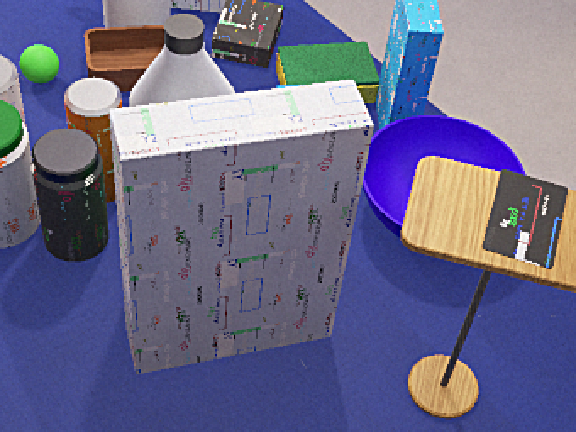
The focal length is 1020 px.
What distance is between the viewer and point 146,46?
122.1cm

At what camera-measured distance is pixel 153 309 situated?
0.867 meters

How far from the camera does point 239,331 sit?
3.052 feet

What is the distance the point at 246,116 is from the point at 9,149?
0.280 m

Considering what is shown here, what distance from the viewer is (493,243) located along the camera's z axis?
0.747 metres

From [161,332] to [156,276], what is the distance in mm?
83

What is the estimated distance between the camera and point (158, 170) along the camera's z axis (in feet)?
2.419

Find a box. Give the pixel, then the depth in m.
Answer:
(410, 51), 1.036 m

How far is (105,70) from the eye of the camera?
3.767 ft

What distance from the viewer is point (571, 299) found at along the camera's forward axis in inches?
40.79

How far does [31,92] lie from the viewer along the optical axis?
116.4 cm

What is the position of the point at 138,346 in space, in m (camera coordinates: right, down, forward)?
(-0.132, 0.116, 0.904)

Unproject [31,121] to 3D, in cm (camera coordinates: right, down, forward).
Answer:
(-28.2, -10.4, 113.5)

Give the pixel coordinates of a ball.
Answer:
(39, 63)
